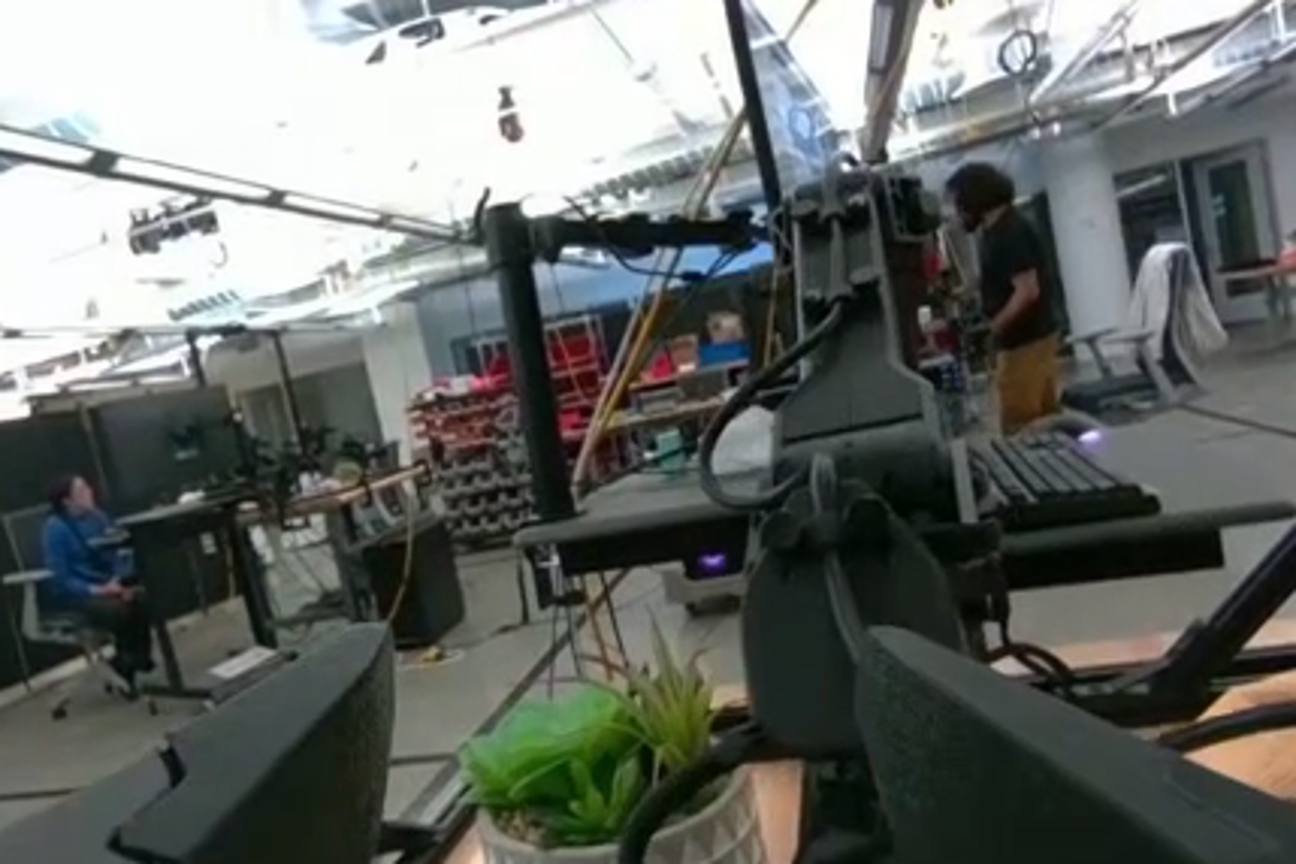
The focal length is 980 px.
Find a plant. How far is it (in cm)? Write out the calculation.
Location: (563, 768)
Endpoints: (494, 817), (708, 688)
Size in the image = sqrt((708 - 494)**2 + (817 - 688)**2) = 250 px
Physical size ~ 12.2 cm
Distance = focal length * physical size / size in the image = 980 * 12.2 / 250 = 47.8 cm
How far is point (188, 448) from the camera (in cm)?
518.5
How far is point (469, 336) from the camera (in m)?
5.609
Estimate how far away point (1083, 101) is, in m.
5.117
